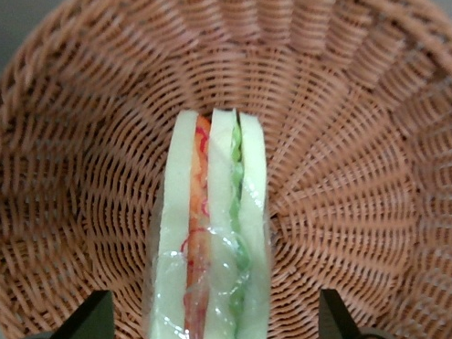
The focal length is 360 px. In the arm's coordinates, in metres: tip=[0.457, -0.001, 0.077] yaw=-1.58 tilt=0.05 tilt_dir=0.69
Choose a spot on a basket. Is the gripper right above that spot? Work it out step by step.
Basket: at (400, 189)
Spot straight below the gripper: (235, 299)
Offset right in the image ≈ 0.096 m
Offset up in the image ≈ 0.041 m
Image right, in the arm's axes = (cos(yaw), sin(yaw)) = (cos(-1.58), sin(-1.58)) = (-0.009, -1.000)
Image up, in the arm's axes = (-sin(yaw), cos(yaw)) = (1.000, -0.009)
Move = offset right × image right + offset up × image up = 0.096 × (-0.009, -1.000) + 0.041 × (1.000, -0.009) = (0.040, -0.096) m
New position = tip + move = (0.457, -0.001) + (0.040, -0.096) = (0.497, -0.097) m
Distance to move = √(0.040² + (-0.096)²) = 0.104 m
Lined up (within 0.02 m)? 0.104 ≥ 0.02, so no
